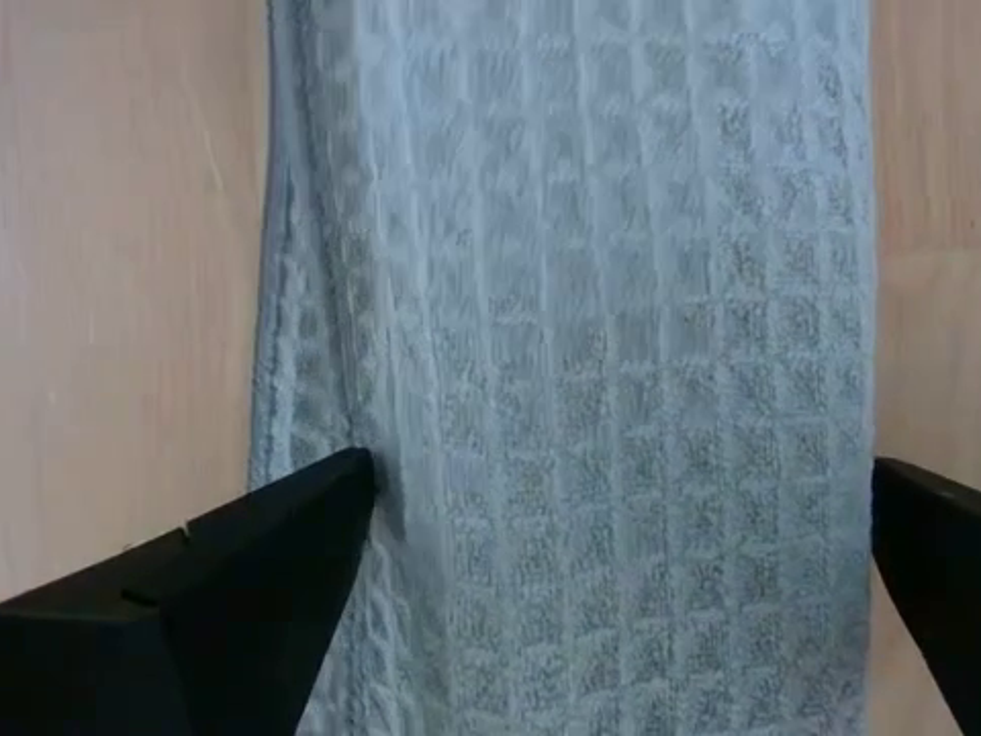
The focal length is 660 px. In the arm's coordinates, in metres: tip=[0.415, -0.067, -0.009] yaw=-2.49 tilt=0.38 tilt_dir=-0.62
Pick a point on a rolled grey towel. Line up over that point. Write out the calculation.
Rolled grey towel: at (575, 348)
Where the gripper would land: (620, 489)
Offset right in the image: about -0.006 m
Offset up in the image: about 0.022 m
Image right, in the arm's axes = (cos(yaw), sin(yaw)) = (cos(-2.49), sin(-2.49)) = (-0.795, -0.606)
Image up, in the arm's axes = (-sin(yaw), cos(yaw)) = (0.606, -0.795)
Move = offset right * image right + offset up * image up = -0.006 * (-0.795, -0.606) + 0.022 * (0.606, -0.795) = (0.018, -0.014) m
New position = tip + move = (0.415, -0.067) + (0.018, -0.014) = (0.433, -0.081) m
Length of the move = sqrt(0.018^2 + (-0.014)^2) = 0.023 m
Lined up already (within 0.02 m)? 0.023 >= 0.02, so no
